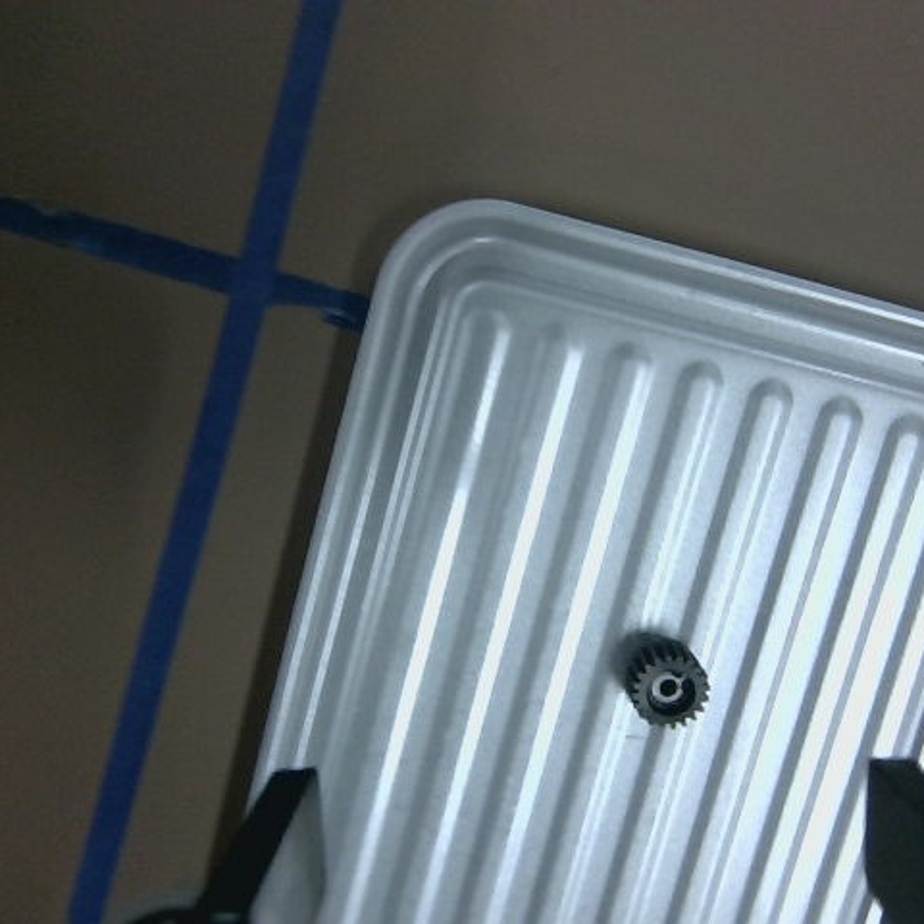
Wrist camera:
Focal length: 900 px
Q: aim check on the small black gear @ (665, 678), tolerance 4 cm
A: yes
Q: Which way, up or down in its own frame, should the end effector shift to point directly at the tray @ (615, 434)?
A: up
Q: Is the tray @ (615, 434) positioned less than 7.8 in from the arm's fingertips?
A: yes
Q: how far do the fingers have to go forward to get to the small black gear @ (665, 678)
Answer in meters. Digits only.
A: 0.084
